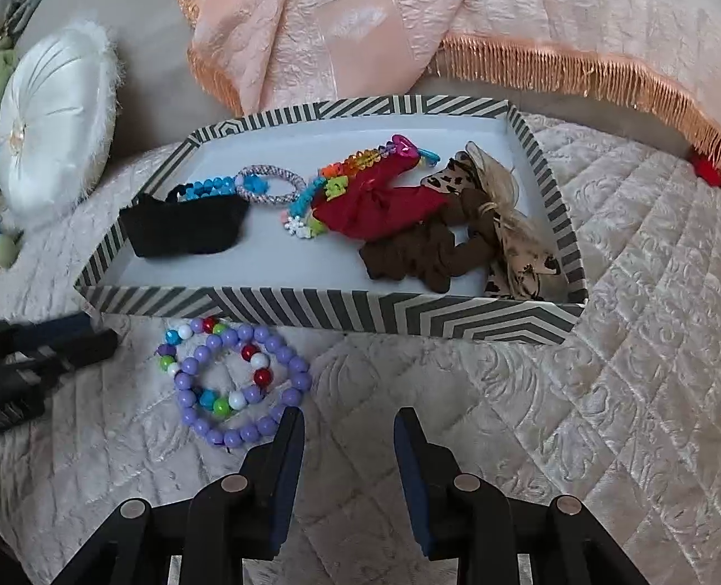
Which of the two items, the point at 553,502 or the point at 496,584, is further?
the point at 553,502

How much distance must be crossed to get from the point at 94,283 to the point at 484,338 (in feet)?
0.930

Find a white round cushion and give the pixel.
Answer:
[57,114]

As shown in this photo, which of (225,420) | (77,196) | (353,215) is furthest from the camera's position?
(77,196)

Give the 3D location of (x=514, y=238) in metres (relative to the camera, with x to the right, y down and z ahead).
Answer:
(0.074, -0.027, 0.152)

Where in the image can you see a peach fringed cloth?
(451, 20)

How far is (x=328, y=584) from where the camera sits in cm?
10.0

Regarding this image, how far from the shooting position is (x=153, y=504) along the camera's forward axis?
5.01 inches

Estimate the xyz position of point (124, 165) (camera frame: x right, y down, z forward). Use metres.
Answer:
(-0.385, -0.225, 0.447)

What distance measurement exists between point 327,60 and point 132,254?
29.7 centimetres

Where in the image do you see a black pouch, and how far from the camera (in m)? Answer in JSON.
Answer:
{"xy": [189, 229], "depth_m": 0.216}

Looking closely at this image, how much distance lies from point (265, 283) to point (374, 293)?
0.302ft

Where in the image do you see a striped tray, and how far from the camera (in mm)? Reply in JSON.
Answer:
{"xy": [329, 318], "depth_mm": 167}

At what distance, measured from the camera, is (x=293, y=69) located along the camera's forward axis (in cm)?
35.4

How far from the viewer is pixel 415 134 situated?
0.970ft

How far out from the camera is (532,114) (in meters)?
0.320

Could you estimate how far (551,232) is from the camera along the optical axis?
17.5 cm

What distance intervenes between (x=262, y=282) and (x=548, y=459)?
187mm

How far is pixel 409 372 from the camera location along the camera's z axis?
0.160m

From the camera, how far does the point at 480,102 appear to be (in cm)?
26.4

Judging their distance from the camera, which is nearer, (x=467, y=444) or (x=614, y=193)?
(x=467, y=444)
